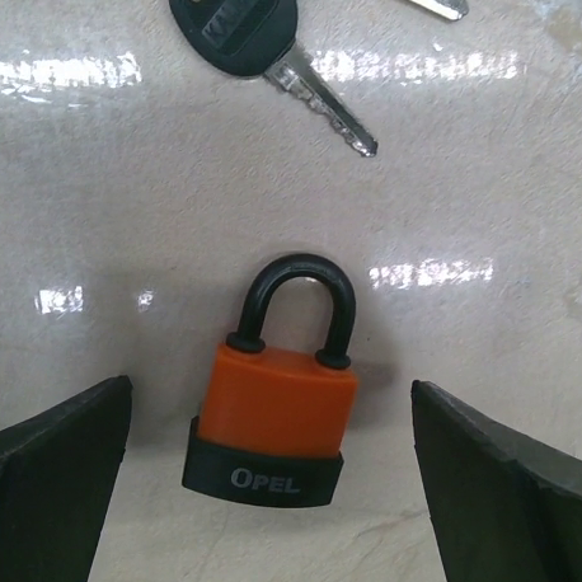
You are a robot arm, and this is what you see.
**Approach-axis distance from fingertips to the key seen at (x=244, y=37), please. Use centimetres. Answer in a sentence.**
The along-axis distance from the fingertips to the key seen at (x=244, y=37) works out to 4.5 centimetres.

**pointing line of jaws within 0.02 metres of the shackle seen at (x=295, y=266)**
No

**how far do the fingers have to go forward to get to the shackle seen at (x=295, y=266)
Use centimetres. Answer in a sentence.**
Only counting the approach direction, the shackle seen at (x=295, y=266) is forward of the fingertip plane by 2.2 centimetres.

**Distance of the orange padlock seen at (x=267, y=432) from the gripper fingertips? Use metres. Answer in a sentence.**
The straight-line distance between the gripper tips and the orange padlock seen at (x=267, y=432) is 0.015 metres.

